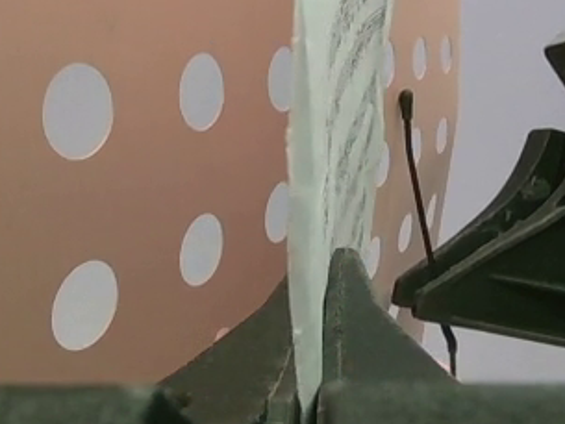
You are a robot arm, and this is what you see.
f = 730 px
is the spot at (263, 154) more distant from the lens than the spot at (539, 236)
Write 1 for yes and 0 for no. 0
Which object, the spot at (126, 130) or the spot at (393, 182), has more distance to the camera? the spot at (393, 182)
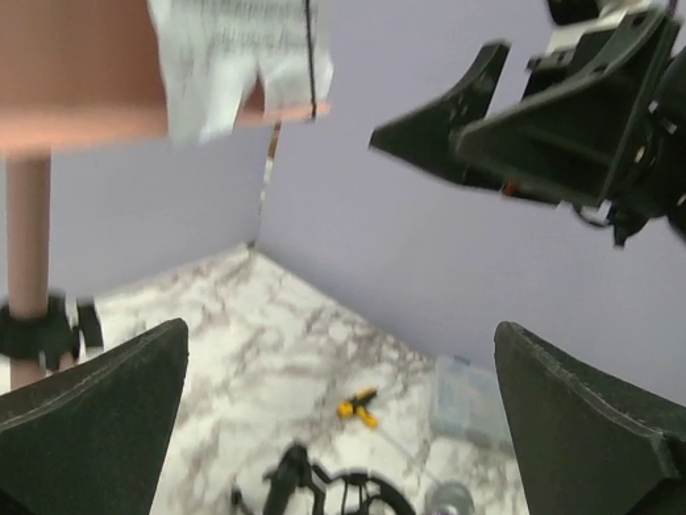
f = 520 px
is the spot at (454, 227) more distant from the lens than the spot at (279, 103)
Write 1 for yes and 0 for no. 1
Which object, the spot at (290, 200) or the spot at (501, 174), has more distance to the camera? the spot at (290, 200)
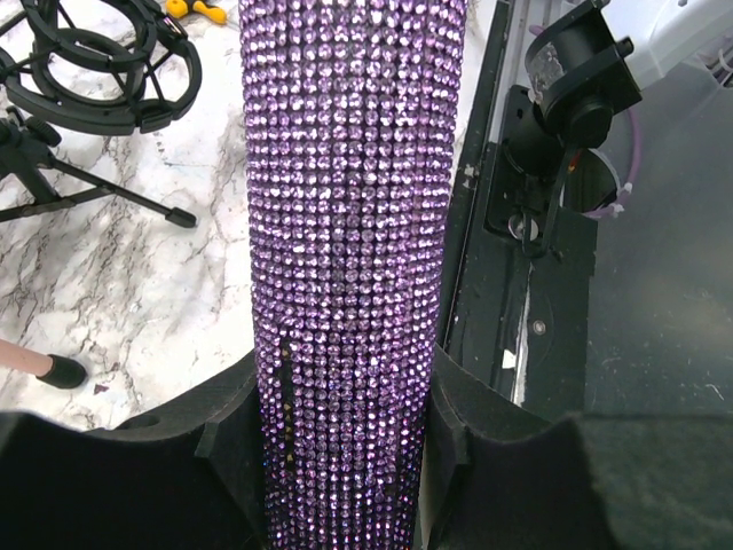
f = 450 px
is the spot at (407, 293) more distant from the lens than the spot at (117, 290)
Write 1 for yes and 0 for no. 0
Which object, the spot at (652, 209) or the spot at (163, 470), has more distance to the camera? the spot at (652, 209)
